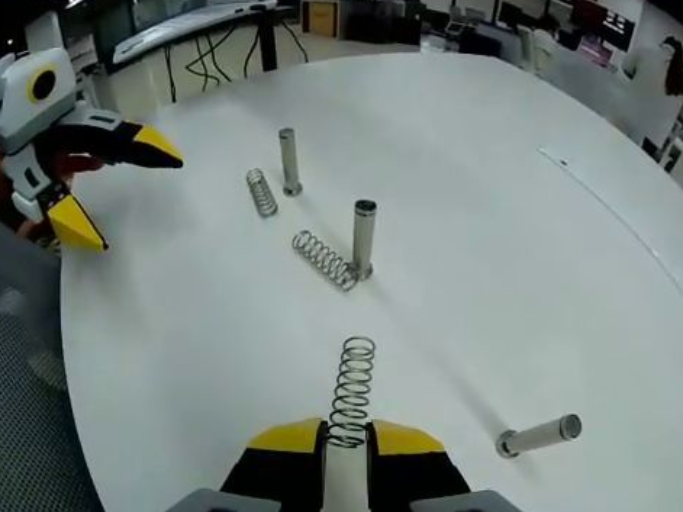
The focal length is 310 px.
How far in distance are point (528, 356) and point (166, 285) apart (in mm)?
253

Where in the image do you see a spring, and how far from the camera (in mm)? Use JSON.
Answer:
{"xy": [356, 372], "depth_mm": 159}

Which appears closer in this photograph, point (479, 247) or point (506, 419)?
point (506, 419)

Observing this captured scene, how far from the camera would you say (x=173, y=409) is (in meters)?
0.140

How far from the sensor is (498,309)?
0.186 meters

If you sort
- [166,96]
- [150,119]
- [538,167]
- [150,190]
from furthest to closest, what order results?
[166,96] > [150,119] > [538,167] > [150,190]

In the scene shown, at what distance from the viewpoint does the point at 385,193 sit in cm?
25.7

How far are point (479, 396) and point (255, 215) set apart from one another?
205 mm

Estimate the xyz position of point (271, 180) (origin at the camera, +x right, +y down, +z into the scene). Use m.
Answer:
(-0.062, -0.069, 0.268)

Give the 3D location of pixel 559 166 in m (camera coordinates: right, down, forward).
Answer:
(0.291, -0.130, 0.327)

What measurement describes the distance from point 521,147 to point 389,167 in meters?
0.212

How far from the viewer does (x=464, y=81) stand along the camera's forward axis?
0.512 metres

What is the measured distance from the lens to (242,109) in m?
0.381

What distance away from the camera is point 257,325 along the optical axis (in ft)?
0.581

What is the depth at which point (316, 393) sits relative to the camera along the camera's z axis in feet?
0.497

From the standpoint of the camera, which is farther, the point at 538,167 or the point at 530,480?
the point at 538,167

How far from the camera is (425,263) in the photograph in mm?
210

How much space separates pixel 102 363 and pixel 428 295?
22.8cm
